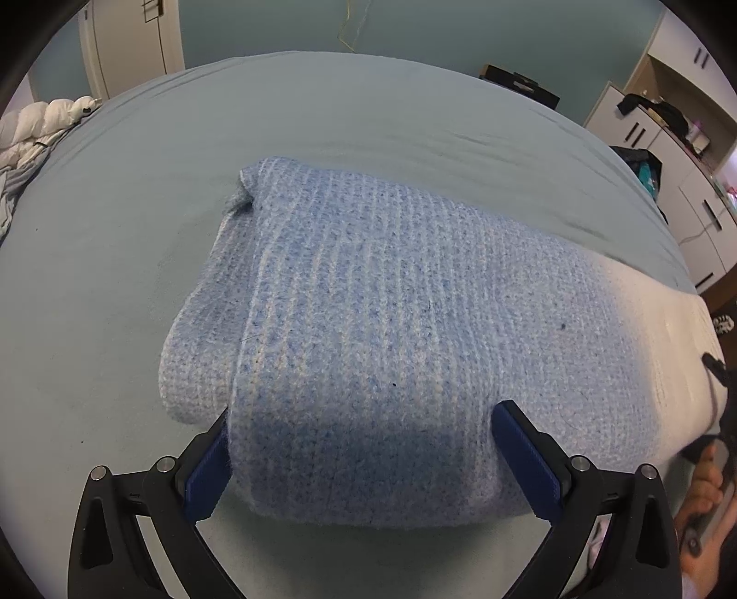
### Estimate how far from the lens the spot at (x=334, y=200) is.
approximately 13.4 cm

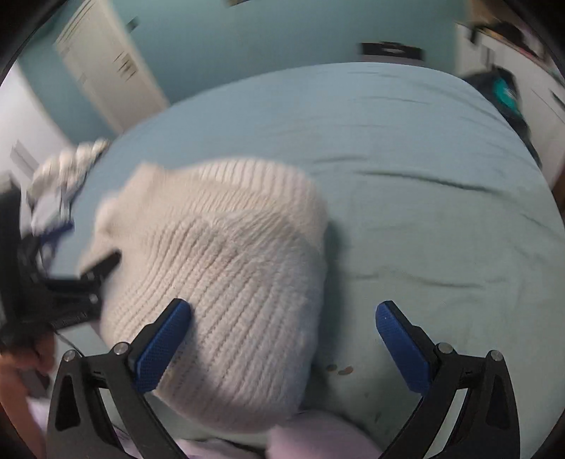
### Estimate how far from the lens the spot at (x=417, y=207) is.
approximately 26.1 cm

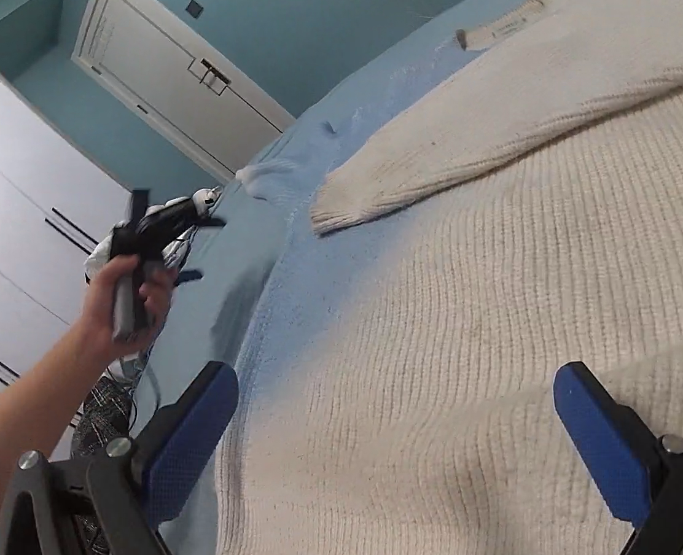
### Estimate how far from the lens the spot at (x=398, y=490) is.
approximately 15.7 cm

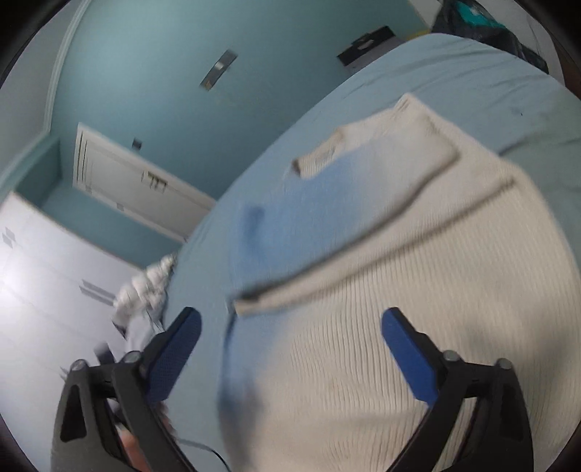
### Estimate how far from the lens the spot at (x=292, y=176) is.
approximately 43.7 cm

